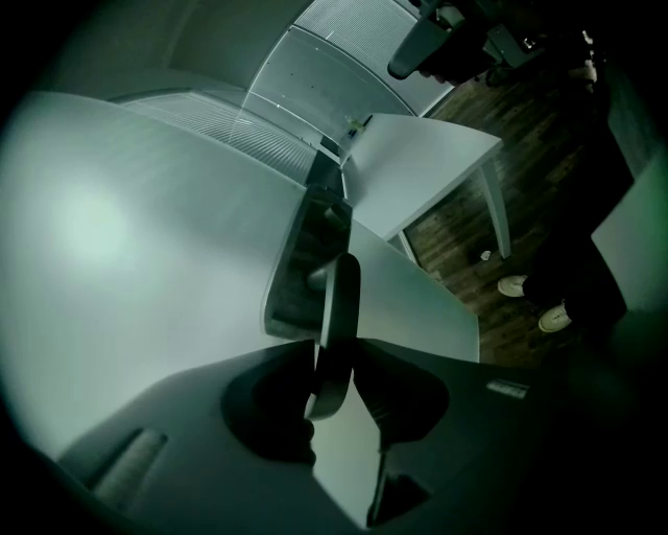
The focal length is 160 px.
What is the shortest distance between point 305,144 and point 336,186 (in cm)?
68.4

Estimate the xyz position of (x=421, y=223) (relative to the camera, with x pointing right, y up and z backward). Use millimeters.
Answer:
(693, 334, -1155)

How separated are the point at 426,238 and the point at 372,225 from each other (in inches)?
30.78

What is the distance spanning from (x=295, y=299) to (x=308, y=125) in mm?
2491

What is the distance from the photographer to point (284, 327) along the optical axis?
0.124 m

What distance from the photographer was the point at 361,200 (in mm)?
661

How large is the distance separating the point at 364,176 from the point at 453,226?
2.297 ft

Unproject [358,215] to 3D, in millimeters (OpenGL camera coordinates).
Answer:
(97, 201, -630)

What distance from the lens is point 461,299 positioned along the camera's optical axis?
0.724m

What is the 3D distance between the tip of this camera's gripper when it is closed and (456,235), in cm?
111.4

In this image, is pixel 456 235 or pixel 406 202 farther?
pixel 456 235

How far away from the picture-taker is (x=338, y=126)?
187.0cm

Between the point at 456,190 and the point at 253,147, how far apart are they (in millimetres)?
1365

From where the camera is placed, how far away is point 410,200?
0.397 m

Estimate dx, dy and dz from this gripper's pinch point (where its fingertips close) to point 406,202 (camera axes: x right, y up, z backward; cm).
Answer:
(19.6, 23.2, -30.0)

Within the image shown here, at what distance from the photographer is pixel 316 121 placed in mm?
1811

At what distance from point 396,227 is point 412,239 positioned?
2.852 ft

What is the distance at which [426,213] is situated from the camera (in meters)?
1.139

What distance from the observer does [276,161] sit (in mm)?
690

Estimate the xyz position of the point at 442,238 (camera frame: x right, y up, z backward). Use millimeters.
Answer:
(737, 177, -957)

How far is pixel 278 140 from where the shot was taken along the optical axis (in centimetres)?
86.0
